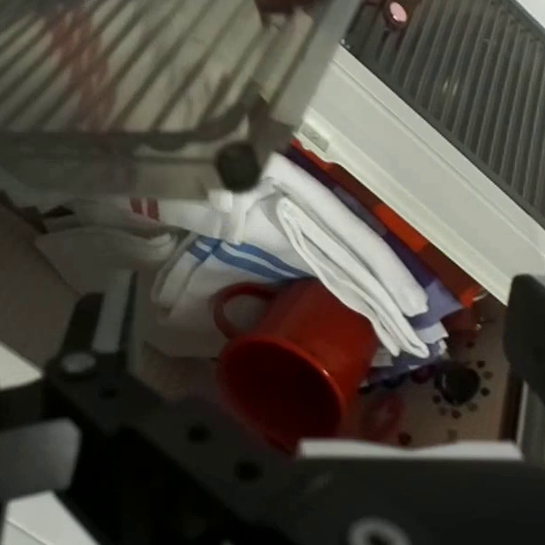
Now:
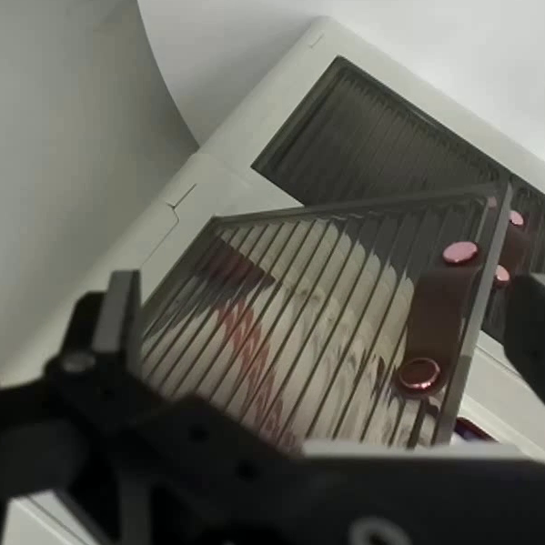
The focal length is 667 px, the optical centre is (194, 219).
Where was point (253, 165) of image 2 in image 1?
out of view
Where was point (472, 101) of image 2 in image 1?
out of view
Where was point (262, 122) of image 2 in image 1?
out of view
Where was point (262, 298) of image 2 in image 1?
[106, 7]
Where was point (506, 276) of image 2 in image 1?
[400, 12]
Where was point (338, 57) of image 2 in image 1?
out of view
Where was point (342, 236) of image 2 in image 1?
out of view
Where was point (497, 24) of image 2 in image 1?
out of view
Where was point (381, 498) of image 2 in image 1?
on the gripper
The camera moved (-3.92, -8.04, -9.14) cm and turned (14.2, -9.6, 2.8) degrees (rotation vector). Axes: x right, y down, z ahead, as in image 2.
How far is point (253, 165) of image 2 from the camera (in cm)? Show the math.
Same point in image 1: out of view, so can't triangulate
Depth by eye: about 50.9 cm
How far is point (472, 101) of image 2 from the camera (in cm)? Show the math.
Same point in image 1: out of view, so can't triangulate
Depth by eye: about 64.8 cm
